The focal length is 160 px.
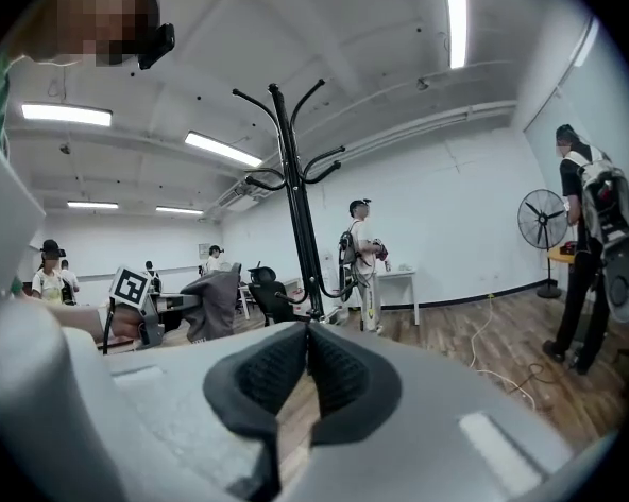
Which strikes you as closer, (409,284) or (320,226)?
(409,284)

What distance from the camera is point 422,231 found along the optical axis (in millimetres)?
2340

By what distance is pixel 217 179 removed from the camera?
11.421 feet

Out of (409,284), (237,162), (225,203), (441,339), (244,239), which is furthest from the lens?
(244,239)

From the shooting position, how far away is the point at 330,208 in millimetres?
3187

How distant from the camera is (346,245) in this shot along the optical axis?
6.025ft

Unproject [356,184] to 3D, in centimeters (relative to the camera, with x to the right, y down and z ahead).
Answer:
(81.2, -127.6, 287.5)

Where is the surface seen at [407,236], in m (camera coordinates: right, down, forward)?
(1.552, -0.235, 2.468)

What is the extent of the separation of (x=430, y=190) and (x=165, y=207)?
18.542 feet

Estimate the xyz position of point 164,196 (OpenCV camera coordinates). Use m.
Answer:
(-4.233, -1.482, 3.320)

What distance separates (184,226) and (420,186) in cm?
650.9

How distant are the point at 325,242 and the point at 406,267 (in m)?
1.644

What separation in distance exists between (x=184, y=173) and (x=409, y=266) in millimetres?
4901

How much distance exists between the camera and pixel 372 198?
107.87 inches

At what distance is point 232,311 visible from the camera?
0.352 metres

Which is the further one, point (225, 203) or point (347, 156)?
point (225, 203)

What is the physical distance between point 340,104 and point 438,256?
10.548 ft

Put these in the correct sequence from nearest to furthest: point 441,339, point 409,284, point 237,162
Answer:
point 441,339, point 409,284, point 237,162

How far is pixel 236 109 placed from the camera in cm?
194.9

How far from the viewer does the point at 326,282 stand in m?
3.085

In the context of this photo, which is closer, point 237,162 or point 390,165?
point 390,165

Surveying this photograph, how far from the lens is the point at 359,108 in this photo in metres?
2.175

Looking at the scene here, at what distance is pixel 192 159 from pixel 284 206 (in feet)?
7.581
